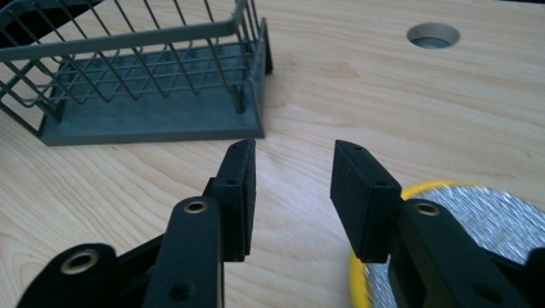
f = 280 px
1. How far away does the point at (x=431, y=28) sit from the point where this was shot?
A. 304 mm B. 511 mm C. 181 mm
A
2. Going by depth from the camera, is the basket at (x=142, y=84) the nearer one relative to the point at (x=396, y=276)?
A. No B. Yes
A
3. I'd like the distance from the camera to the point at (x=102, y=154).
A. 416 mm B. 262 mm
B
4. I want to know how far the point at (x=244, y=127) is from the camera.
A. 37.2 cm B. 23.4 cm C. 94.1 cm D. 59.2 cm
B
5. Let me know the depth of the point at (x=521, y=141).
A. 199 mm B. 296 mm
A
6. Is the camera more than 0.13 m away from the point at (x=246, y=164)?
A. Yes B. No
B
